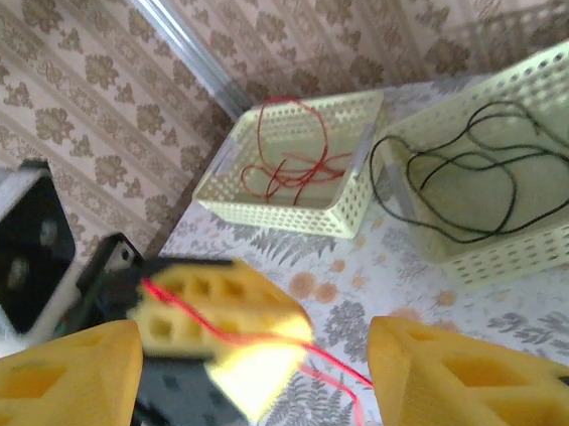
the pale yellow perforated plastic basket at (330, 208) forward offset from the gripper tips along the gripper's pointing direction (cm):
34.6
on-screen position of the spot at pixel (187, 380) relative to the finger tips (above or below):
below
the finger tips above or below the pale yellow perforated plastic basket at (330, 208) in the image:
below
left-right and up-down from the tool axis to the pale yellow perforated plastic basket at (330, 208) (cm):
9.8 to the right, 15.0 down
